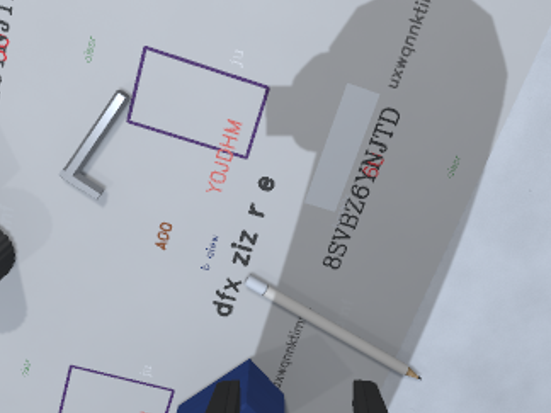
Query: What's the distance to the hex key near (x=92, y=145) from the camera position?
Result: Its depth is about 26.1 centimeters.
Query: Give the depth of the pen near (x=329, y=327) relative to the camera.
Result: 30.2 centimeters, roughly.
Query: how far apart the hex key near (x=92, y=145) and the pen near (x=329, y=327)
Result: I get 17.0 centimeters.
